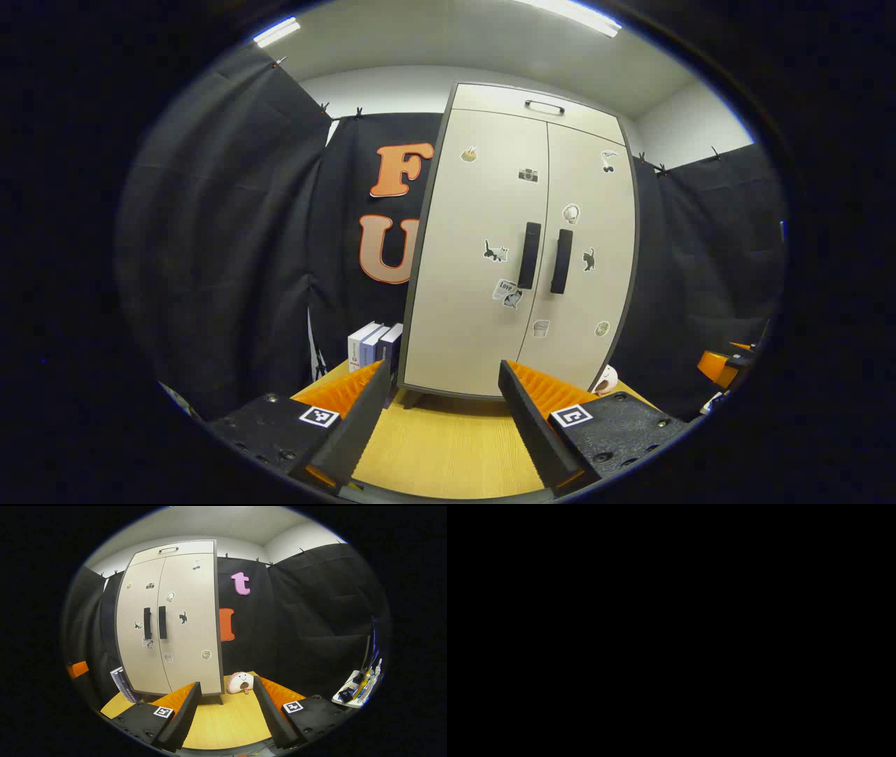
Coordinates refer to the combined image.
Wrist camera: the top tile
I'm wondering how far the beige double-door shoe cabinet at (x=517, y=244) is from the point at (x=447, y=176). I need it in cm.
Around 22.5cm, point to point.
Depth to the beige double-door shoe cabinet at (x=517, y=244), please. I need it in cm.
Depth: 43.7cm.
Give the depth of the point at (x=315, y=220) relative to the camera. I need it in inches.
Close to 35.4in.
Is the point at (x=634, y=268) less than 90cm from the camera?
Yes.
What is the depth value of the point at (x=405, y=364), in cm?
Roughly 47.5cm from the viewpoint.
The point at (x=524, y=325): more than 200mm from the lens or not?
Yes.
